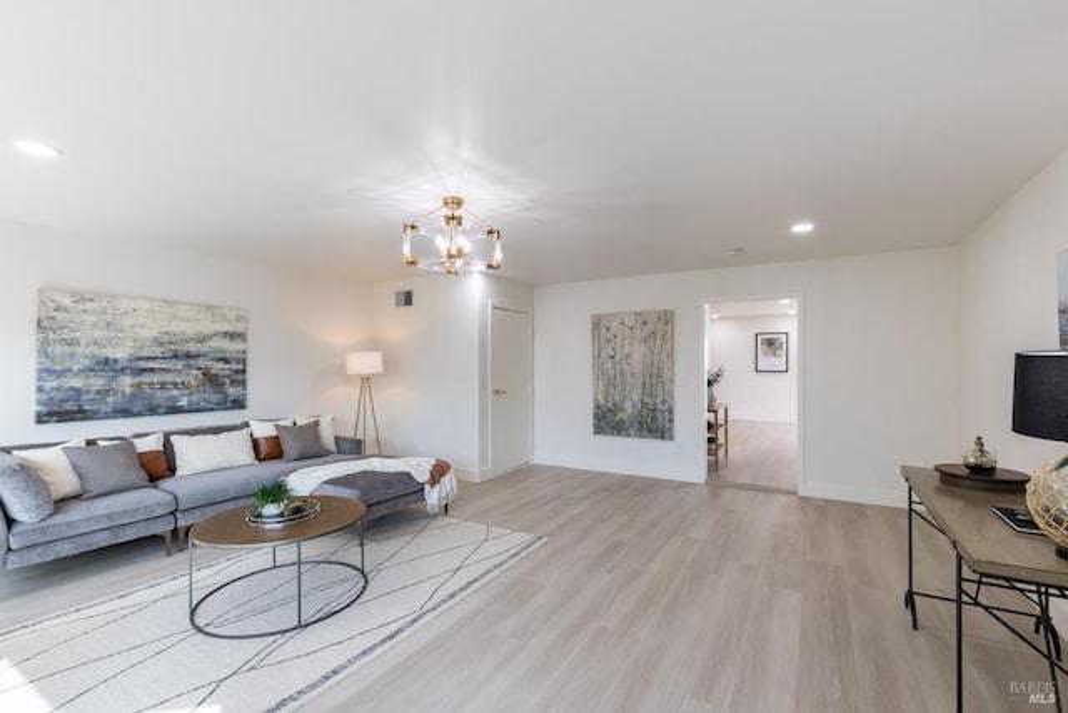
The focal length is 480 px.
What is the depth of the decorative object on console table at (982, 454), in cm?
229.2
